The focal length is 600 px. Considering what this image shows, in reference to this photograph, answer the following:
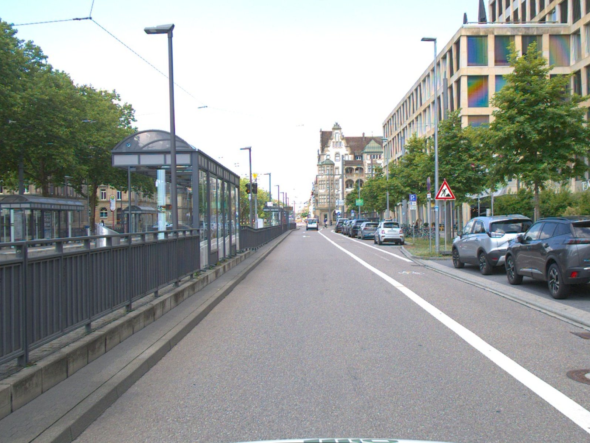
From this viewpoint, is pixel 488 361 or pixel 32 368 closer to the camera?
pixel 32 368

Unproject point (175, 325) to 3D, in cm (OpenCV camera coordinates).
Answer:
(-161, 133, 813)

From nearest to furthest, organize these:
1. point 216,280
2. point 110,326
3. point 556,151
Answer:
point 110,326, point 216,280, point 556,151

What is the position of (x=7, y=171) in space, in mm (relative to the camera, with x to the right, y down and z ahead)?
(-27936, -4653, 59165)

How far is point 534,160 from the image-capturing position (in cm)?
2372

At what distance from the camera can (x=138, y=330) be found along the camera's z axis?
7.46 m

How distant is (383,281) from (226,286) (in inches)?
174

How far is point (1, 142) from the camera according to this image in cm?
4572

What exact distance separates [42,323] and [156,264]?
4.06 metres

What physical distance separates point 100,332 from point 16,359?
5.31ft

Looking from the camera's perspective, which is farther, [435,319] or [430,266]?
[430,266]

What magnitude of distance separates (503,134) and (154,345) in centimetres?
1885

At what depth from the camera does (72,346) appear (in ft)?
18.5

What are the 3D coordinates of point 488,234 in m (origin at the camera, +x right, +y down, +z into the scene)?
(5.54, 0.37, 16.85)

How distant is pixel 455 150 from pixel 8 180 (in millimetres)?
50033

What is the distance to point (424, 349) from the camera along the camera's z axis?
7161mm

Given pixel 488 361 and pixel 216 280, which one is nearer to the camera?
pixel 488 361

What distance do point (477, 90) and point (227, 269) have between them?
48216mm

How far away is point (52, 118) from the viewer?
155 feet

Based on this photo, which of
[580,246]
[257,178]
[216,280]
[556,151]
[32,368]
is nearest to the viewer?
[32,368]

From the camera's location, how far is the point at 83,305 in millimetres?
6041

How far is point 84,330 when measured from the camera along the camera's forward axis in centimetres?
632

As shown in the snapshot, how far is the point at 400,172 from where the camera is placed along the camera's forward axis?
163 ft
